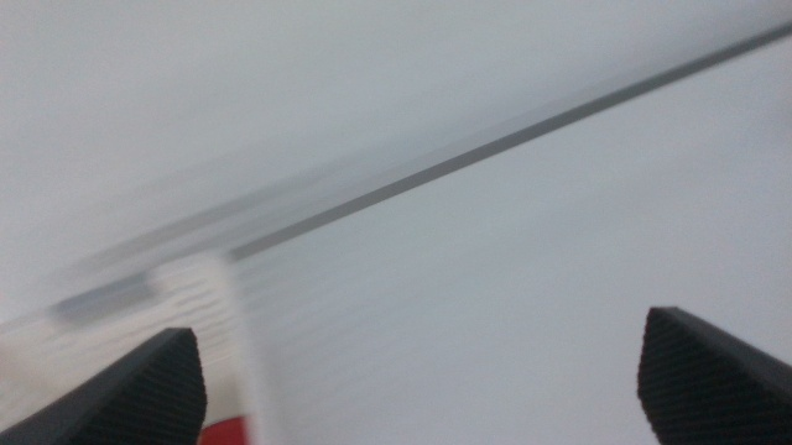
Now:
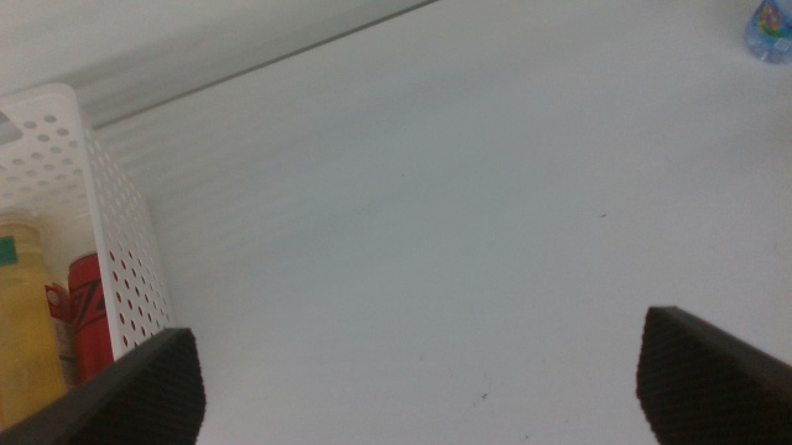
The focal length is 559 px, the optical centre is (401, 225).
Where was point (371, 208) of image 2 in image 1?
[493, 354]
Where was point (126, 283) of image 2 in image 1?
out of view
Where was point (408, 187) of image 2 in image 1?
[529, 331]
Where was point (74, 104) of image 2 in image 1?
[221, 272]
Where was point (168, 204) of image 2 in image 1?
[284, 350]
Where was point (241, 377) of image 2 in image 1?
out of view
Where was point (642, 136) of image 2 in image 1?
[766, 275]
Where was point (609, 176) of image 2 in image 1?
[739, 318]
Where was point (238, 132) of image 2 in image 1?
[349, 272]
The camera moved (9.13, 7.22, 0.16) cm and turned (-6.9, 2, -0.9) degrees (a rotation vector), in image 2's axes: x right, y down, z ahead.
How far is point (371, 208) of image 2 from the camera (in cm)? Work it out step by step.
Match in image 1: (493, 354)
Lens distortion: small
Without the rotation = (493, 354) rotated by (6.9, -2, 0.9) degrees = (470, 285)
Disparity in x = 470 - 371 = 99 px
Pixels from centre = 470 - 401 = 69 px
Depth = (focal length × move right - pixels from centre × move ahead) / disparity = (559 × 9.13 - 69 × 0.16) / 99 = (5103.67 - 11.04) / 99 = 5092.63 / 99 = 51.4 cm
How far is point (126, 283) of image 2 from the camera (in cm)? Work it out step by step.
Match in image 1: out of view, so can't triangulate
Depth ≈ 39.4 cm
